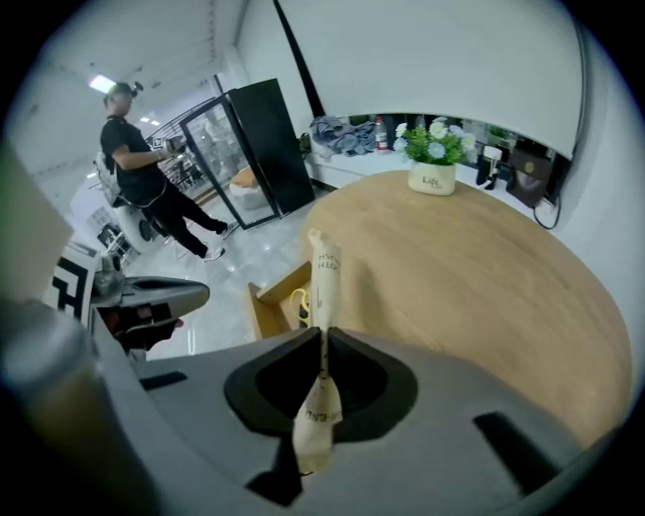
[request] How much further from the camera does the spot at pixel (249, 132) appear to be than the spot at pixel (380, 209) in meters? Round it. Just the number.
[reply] 0.49
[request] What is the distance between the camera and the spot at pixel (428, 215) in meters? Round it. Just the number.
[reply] 0.28
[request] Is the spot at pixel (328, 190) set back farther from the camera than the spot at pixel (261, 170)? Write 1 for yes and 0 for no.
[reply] 1
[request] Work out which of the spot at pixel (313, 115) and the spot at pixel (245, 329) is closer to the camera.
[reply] spot at pixel (245, 329)
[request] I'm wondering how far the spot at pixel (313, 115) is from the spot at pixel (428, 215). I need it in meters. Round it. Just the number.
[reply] 1.58
